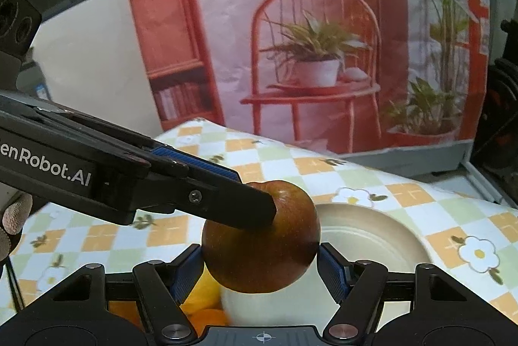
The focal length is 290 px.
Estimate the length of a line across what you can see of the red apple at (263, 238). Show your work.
True size ≈ 6.0 cm
Edges: (217, 281), (310, 197)
Size in the image = √((310 - 217)² + (281 - 197)²) = 125 px
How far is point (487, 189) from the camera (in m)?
0.94
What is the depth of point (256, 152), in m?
0.50
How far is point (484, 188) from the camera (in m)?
0.95
